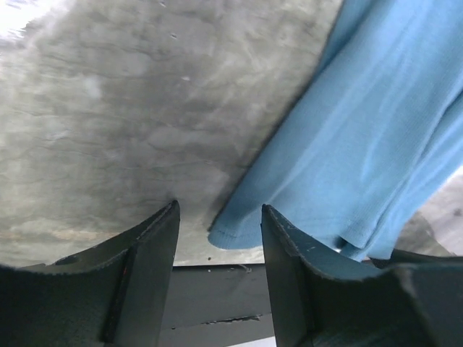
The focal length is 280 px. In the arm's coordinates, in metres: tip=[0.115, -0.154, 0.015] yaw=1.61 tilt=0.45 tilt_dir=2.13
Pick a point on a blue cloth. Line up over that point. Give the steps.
Blue cloth: at (369, 144)
Spot straight below the gripper: (213, 197)
Gap right in the image ≈ 0.094 m
Gap up in the image ≈ 0.018 m
Image right, in the arm's axes = (cos(yaw), sin(yaw)) = (cos(1.61), sin(1.61)) = (-0.039, 0.999)
Image up, in the arm's axes = (-sin(yaw), cos(yaw)) = (-0.999, -0.039)
Move = gap right × image right + gap up × image up = 0.094 × (-0.039, 0.999) + 0.018 × (-0.999, -0.039) = (-0.022, 0.093) m
New position = tip + move = (0.115, -0.154) + (-0.022, 0.093) = (0.093, -0.061) m
Distance to move = √((-0.022)² + 0.093²) = 0.096 m
Lined up already (within 0.02 m)? 0.096 ≥ 0.02, so no
